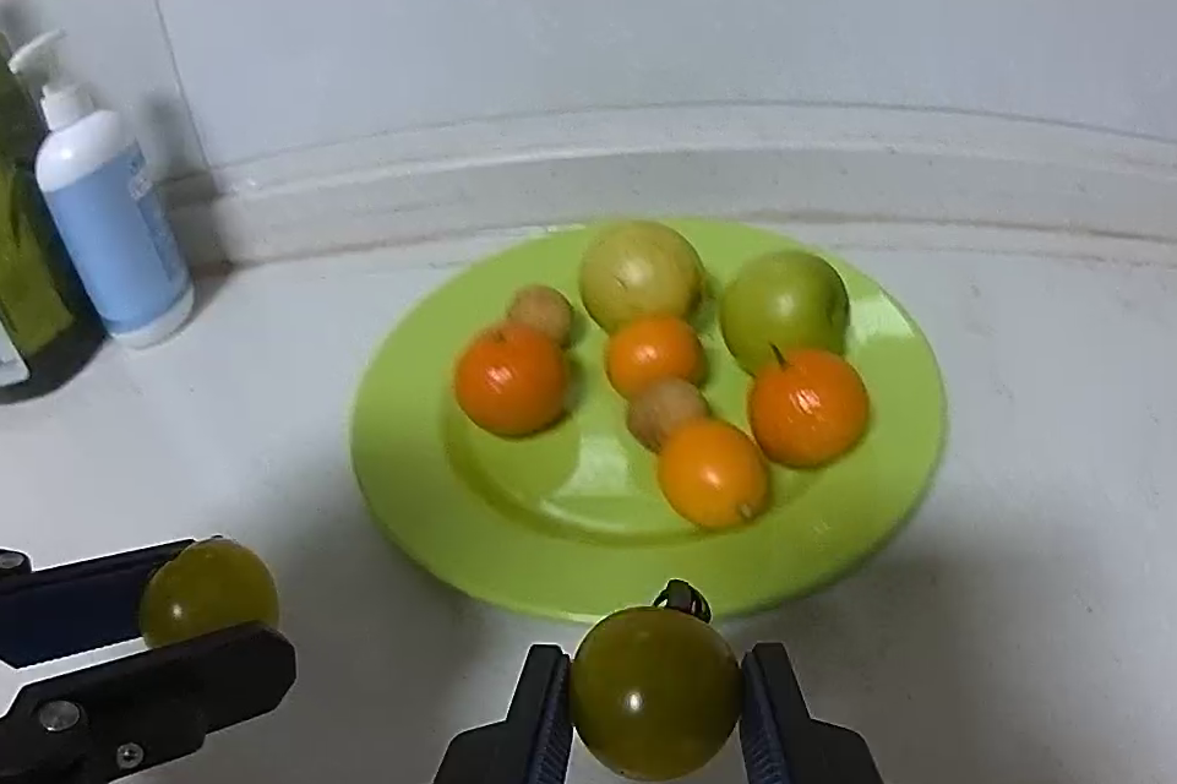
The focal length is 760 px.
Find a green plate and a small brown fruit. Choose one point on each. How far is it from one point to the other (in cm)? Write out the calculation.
Green plate: at (559, 524), depth ~ 24.6 cm
Small brown fruit: at (660, 408), depth ~ 25.2 cm
Gap across the image ~ 5.1 cm
Depth gap = 25.2 - 24.6 = 0.6 cm
Distance = sqrt(gap across the image**2 + depth gap**2) = sqrt(5.1**2 + 0.6**2) = 5.1 cm
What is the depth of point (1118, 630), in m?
0.210
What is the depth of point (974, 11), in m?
0.312
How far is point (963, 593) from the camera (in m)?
0.226
